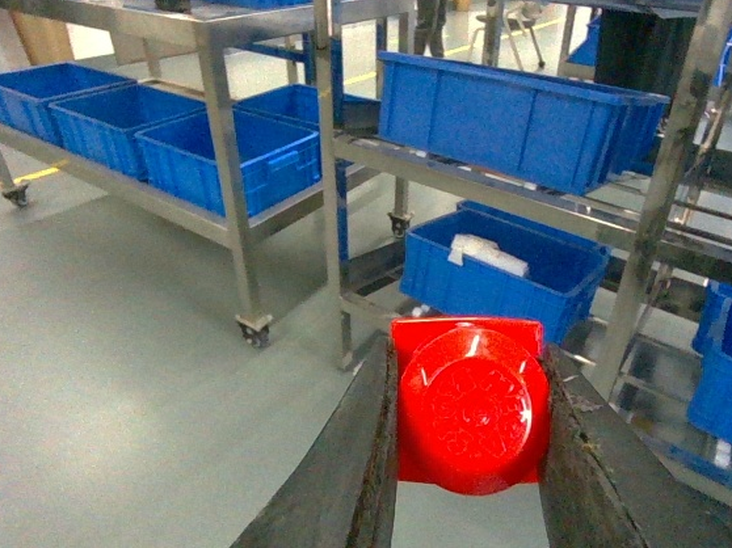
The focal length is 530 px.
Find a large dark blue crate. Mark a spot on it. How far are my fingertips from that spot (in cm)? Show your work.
Where the fingertips would meet: at (459, 366), depth ≈ 10.1 cm
Large dark blue crate: at (567, 134), depth ≈ 89.4 cm
Ahead = object depth − fingertip depth = 89.4 − 10.1 = 79.3 cm
Right of the fingertips ≈ 25.4 cm
Down from the fingertips ≈ -21.4 cm
Distance = √(ahead² + right² + down²) = √(79.3² + 25.4² + (-21.4)²) = 86.0 cm
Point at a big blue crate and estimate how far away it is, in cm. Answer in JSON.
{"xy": [278, 151], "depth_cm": 142.5}
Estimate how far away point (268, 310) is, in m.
1.708
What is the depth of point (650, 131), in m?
1.210
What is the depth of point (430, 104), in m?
1.021
